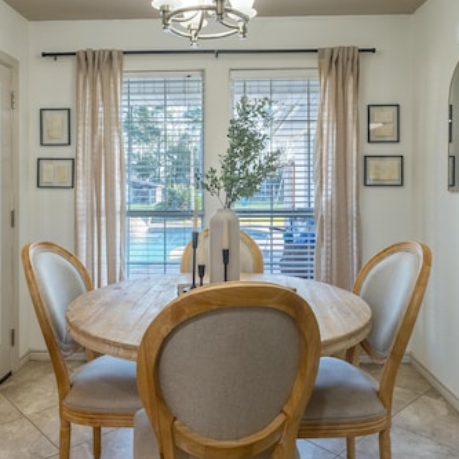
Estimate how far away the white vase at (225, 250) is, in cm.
176.6
